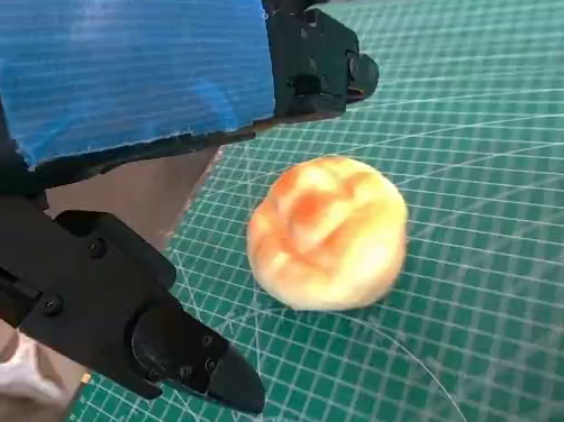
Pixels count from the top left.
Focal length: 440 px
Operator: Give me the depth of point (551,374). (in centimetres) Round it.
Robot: Around 17 cm.
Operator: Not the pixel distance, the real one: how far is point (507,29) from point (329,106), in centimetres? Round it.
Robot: Around 23 cm.
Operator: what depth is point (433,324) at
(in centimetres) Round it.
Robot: Around 20 cm.
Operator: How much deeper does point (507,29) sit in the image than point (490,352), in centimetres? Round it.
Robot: Around 10 cm.
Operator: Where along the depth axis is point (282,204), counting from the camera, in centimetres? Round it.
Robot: Around 21 cm.
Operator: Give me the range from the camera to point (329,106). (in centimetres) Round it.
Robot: Around 12 cm.
